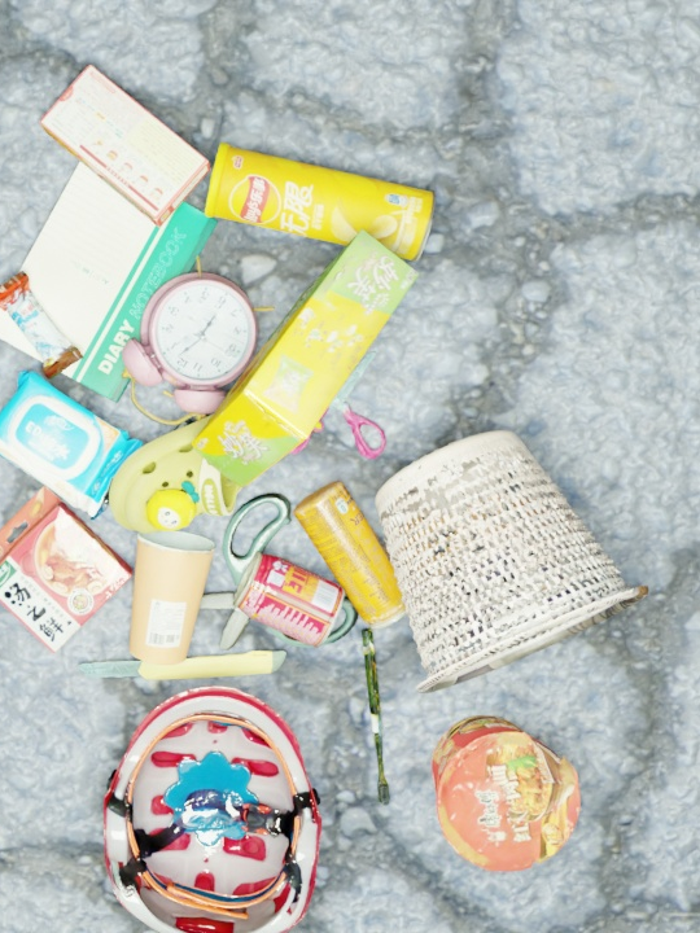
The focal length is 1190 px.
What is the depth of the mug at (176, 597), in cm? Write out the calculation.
Edges: (177, 531), (161, 664)
Real size across the view ≈ 13.4 cm
Size in pixels = √((177 − 161)² + (664 − 531)²) = 134 px
Depth = focal length × real size ÷ size in pixels = 1190 × 13.4 ÷ 134 = 119.0 cm
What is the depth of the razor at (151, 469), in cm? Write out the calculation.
Edges: (181, 426), (181, 529)
Real size across the view ≈ 10.4 cm
Size in pixels = 529 − 426 = 103 px
Depth = focal length × real size ÷ size in pixels = 1190 × 10.4 ÷ 103 = 120.2 cm
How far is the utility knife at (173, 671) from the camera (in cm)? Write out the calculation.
Edges: (85, 674), (283, 661)
Real size across the view ≈ 20.3 cm
Size in pixels = √((283 − 85)² + (674 − 661)²) = 198 px
Depth = focal length × real size ÷ size in pixels = 1190 × 20.3 ÷ 198 = 122.0 cm
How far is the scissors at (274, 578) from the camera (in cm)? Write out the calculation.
Edges: (242, 504), (327, 642)
Real size across the view ≈ 16.5 cm
Size in pixels = √((327 − 242)² + (642 − 504)²) = 162 px
Depth = focal length × real size ÷ size in pixels = 1190 × 16.5 ÷ 162 = 121.2 cm
